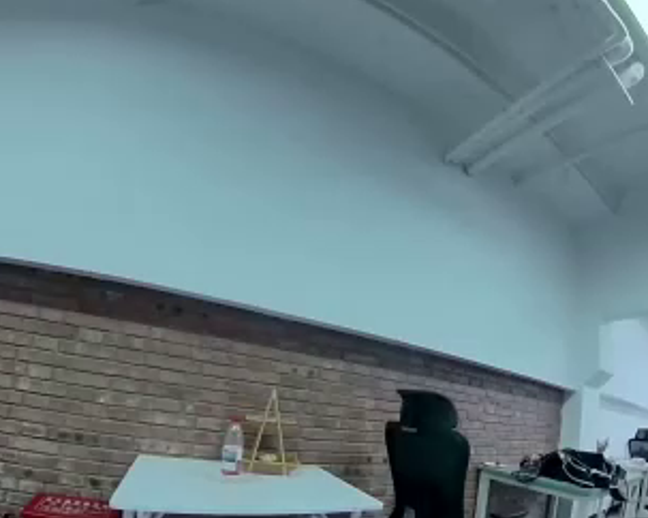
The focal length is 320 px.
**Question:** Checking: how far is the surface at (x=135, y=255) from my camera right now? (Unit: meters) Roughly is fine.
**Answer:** It's about 1.23 meters away.

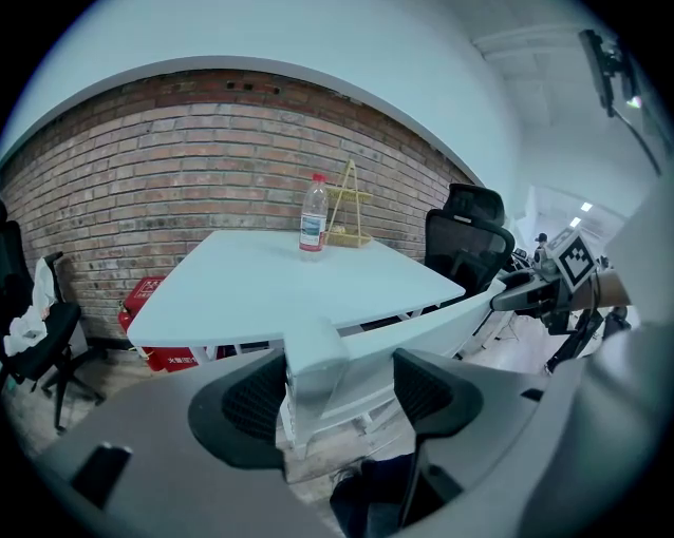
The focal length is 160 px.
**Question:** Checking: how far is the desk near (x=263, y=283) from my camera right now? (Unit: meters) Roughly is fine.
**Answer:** It's about 0.30 meters away.

